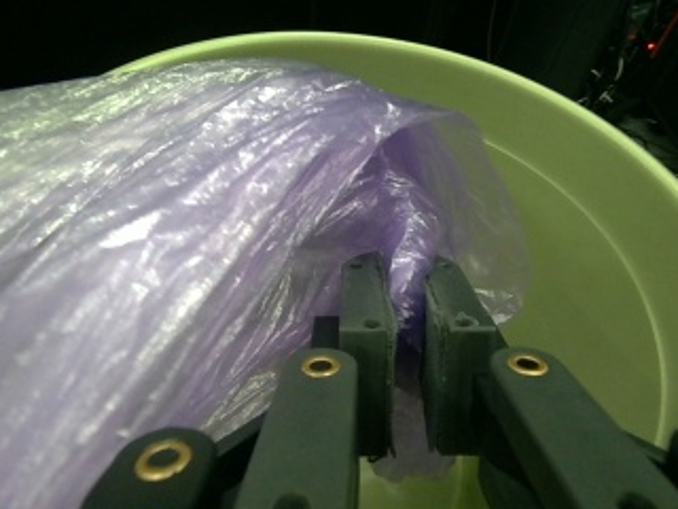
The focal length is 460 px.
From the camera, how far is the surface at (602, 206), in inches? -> about 7.0 inches
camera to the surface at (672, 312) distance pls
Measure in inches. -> about 5.7 inches
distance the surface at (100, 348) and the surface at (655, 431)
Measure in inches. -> about 5.9 inches
